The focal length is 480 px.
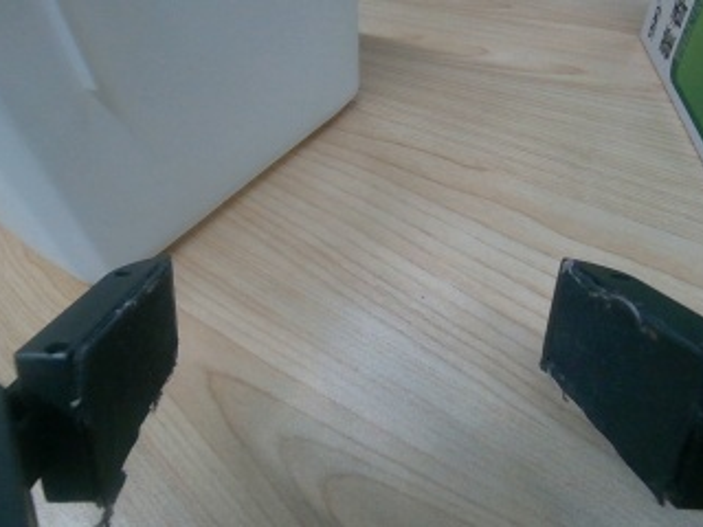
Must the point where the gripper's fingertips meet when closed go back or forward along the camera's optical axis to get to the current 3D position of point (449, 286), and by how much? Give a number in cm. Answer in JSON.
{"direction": "forward", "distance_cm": 4.2}

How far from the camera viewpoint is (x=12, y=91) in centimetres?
10.8

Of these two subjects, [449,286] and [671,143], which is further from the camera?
[671,143]

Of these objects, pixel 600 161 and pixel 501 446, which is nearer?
pixel 501 446

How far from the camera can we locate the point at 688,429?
6.8cm

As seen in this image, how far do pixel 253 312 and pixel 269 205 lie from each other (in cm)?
5.3

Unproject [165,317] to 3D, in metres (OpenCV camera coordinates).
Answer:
(-0.034, 0.010, 0.086)

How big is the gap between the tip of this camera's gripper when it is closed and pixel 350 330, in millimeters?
35

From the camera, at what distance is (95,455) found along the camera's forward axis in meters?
0.062

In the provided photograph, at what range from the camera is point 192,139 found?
0.158 meters

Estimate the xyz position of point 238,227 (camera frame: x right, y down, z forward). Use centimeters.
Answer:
(-4.4, -1.4, 18.0)

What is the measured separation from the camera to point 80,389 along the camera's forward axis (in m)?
0.059

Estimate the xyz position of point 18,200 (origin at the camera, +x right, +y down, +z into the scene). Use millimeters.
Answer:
(-94, -18, 127)

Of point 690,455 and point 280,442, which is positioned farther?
point 280,442

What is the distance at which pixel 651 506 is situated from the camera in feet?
0.361

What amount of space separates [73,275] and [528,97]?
0.679 ft

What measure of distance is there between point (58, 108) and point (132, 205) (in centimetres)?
3.7

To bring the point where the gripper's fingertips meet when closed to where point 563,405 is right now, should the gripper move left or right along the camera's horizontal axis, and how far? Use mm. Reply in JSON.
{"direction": "right", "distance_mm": 54}

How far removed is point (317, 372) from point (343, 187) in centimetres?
8.3

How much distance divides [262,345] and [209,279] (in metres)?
0.035

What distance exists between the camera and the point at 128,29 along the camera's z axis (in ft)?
0.412

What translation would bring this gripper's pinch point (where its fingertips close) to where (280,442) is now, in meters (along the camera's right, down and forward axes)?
(-0.018, 0.040, 0.010)

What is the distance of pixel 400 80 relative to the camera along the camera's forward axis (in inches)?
9.79

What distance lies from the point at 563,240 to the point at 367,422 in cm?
9.2

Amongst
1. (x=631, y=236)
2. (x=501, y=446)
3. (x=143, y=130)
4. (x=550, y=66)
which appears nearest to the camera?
(x=501, y=446)

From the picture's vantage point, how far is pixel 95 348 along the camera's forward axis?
0.062 m

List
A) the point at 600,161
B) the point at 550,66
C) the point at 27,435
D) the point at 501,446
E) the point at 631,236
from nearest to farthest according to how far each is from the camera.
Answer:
the point at 27,435 → the point at 501,446 → the point at 631,236 → the point at 600,161 → the point at 550,66
